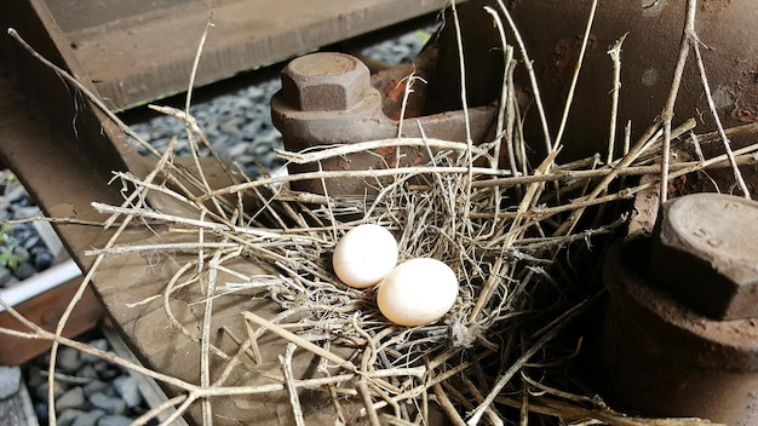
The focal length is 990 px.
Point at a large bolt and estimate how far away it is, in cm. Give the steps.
Pixel: (325, 81)
Endpoints: (282, 85), (368, 79)
Size in the image = sqrt((368 - 282)**2 + (85 - 79)**2) = 86 px
Real size ~ 4.4 cm
Depth = focal length * real size / size in the image = 990 * 4.4 / 86 = 50.7 cm
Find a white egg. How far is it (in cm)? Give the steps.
Pixel: (418, 292)
Endpoints: (379, 306), (457, 277)
Size in the image = sqrt((457 - 379)**2 + (306 - 277)**2) = 83 px
Real size ~ 3.9 cm
Depth = focal length * real size / size in the image = 990 * 3.9 / 83 = 46.5 cm
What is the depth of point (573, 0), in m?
0.507
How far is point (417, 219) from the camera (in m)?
0.516
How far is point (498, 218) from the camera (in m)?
0.494
